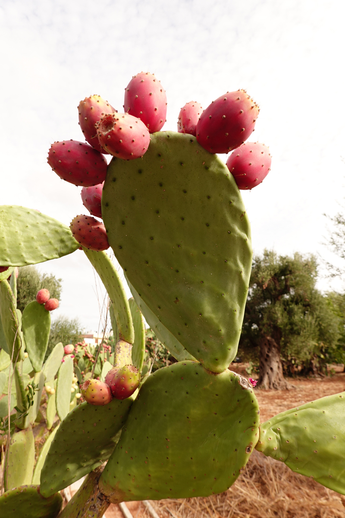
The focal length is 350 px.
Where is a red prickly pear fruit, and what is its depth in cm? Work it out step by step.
Pixel: (227, 122)
Endpoints: (202, 147), (250, 98)
Size in the image = sqrt((250 - 202)**2 + (147 - 98)**2) = 69 px
True size ~ 7.7 cm
Distance from the camera = focal length * true size / size in the image = 350 * 7.7 / 69 = 39.1 cm
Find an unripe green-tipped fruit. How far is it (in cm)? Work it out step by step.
Pixel: (125, 381)
Endpoints: (116, 398), (134, 367)
Size in the image = sqrt((134 - 116)**2 + (398 - 367)**2) = 36 px
True size ~ 5.4 cm
Distance from the camera = focal length * true size / size in the image = 350 * 5.4 / 36 = 52.5 cm
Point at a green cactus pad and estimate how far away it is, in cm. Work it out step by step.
Pixel: (182, 241)
Endpoints: (152, 135), (224, 367)
Size in the image = sqrt((224 - 152)**2 + (367 - 135)**2) = 243 px
True size ~ 32.3 cm
Distance from the camera = focal length * true size / size in the image = 350 * 32.3 / 243 = 46.5 cm
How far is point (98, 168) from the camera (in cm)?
42.7
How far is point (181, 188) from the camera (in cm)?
44.8
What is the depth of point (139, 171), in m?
0.438
